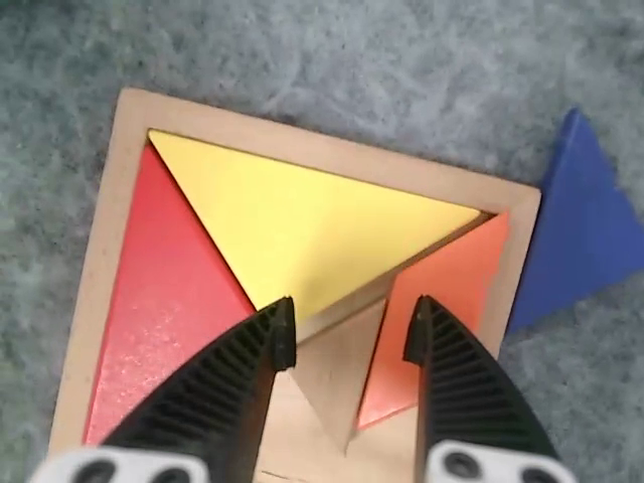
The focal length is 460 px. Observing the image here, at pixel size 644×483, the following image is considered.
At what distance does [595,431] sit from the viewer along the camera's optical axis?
0.140 metres

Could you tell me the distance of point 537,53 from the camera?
0.132 m

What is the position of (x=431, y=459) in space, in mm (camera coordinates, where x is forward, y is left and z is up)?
(73, -18, -36)

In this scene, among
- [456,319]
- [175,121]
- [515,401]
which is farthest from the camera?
[175,121]

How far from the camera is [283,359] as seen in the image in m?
0.112

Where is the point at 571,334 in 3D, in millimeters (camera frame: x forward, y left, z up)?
(139, -77, -30)

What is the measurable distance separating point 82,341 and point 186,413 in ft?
0.231

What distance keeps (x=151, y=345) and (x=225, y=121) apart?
7.0 cm

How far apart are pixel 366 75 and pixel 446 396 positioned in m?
0.091

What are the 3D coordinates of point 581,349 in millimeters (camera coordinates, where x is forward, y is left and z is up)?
(139, -80, -34)

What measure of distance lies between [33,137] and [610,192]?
0.169 metres

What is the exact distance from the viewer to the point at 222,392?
0.300 ft

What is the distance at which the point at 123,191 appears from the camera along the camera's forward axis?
0.134m

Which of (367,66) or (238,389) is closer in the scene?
(238,389)

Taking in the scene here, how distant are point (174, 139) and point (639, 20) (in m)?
0.138

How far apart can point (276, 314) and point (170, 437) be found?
0.041 meters

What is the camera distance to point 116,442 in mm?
77

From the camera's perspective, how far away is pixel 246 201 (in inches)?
5.16

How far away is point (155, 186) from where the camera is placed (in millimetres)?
133

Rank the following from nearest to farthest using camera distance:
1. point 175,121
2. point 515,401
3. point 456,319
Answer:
point 515,401 < point 456,319 < point 175,121

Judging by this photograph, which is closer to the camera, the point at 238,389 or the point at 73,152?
the point at 238,389

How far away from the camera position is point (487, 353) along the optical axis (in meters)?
0.101
